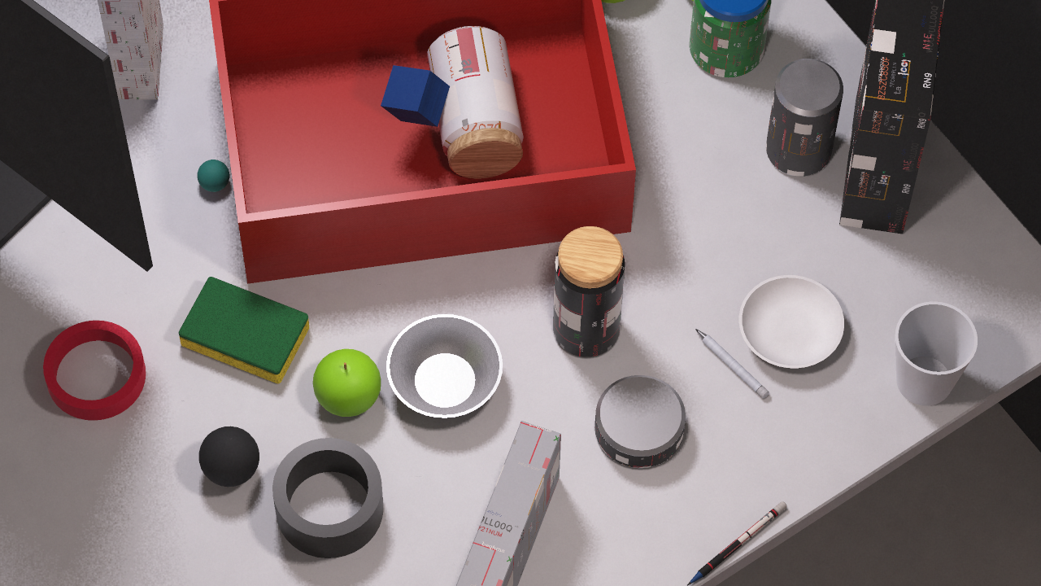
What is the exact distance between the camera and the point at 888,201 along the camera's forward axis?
114.66 inches

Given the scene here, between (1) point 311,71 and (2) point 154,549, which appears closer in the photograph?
(2) point 154,549

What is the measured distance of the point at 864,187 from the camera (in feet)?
9.505

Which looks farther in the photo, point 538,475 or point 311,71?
point 311,71

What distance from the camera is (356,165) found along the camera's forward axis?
117.81 inches

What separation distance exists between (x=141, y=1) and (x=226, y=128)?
0.148 m

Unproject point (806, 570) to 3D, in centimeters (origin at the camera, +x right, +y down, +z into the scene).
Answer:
(33.2, 32.2, 349.3)

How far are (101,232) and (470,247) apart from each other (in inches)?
14.44

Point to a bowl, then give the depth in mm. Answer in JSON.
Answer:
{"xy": [444, 366], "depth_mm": 2885}

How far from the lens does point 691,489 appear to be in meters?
2.830

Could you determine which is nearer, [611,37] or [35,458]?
[35,458]

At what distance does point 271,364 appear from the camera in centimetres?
286.1

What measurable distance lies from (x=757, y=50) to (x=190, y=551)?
76.2cm

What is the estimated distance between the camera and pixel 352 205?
2836mm

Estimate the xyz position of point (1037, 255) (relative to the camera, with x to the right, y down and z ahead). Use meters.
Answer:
(0.508, -0.036, 2.952)

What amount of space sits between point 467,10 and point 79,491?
0.627 metres

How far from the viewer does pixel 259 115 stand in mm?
3019

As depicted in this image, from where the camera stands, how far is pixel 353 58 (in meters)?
3.052
